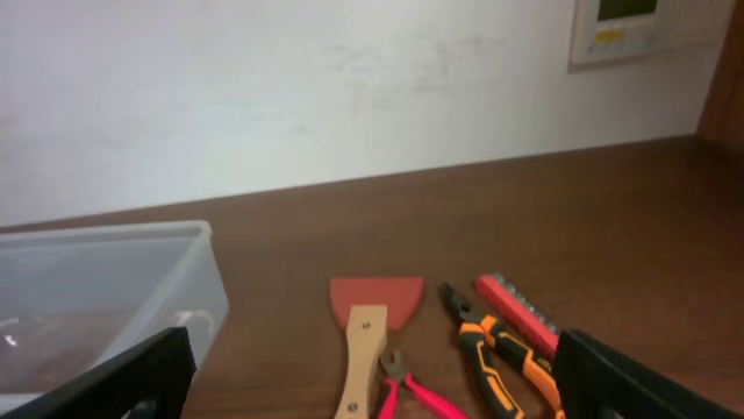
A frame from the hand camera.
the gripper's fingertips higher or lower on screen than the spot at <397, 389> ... higher
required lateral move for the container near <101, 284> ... left
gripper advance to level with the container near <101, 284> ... 263 millimetres
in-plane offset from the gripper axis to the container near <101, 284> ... 293 millimetres left, then 174 millimetres down
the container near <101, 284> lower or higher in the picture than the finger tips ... higher
